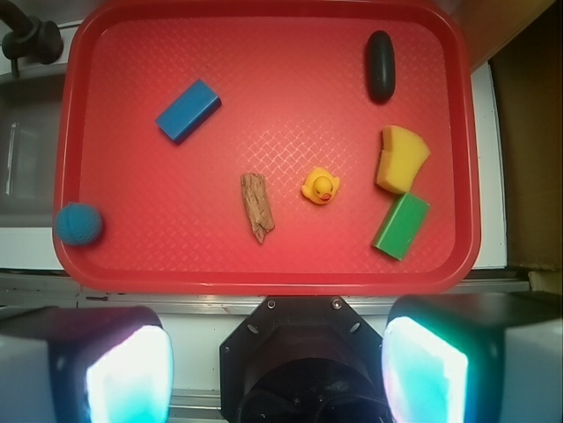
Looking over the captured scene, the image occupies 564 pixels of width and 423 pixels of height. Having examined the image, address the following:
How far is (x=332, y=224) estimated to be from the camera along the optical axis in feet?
0.944

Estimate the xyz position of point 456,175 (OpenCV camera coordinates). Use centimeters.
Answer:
(19.2, -4.1, 28.6)

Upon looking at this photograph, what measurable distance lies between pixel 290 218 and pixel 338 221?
48mm

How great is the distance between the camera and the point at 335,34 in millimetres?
303

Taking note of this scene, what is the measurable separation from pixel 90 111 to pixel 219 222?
0.607 ft

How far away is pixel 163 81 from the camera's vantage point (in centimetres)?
30.0

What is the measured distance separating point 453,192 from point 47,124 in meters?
0.449

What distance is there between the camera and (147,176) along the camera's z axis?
11.52 inches

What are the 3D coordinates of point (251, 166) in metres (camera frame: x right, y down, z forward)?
(-0.016, -0.050, 0.293)

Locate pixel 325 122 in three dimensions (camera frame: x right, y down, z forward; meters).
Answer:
(0.059, -0.096, 0.296)

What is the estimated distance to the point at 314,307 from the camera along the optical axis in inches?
10.32

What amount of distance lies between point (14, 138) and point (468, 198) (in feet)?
1.634

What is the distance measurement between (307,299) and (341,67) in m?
0.239

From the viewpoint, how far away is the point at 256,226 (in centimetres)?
28.0

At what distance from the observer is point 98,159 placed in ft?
0.966

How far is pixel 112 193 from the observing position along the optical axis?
0.292 meters

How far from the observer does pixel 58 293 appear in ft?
0.978

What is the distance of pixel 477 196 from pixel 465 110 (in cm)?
8.8
